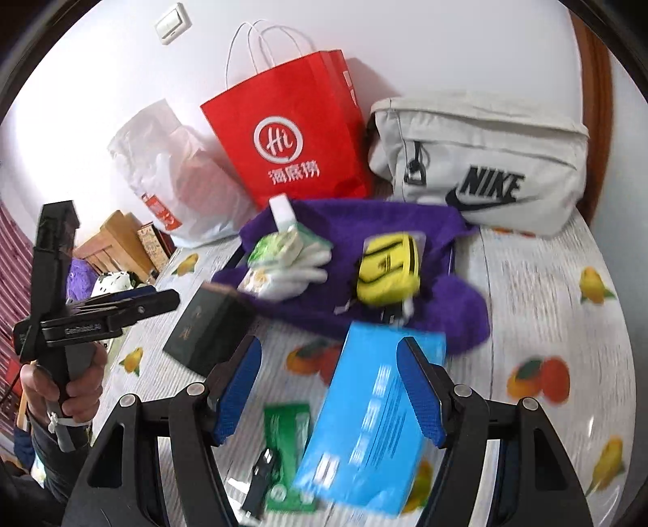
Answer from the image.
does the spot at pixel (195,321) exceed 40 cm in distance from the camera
No.
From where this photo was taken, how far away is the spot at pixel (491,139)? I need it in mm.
Around 233 mm.
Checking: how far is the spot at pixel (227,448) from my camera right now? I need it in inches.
Around 8.7 in.
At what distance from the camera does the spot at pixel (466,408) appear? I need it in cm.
Around 5.8 cm.
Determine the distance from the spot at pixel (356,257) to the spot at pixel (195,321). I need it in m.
Around 0.234 m.
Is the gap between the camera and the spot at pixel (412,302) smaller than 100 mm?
No.
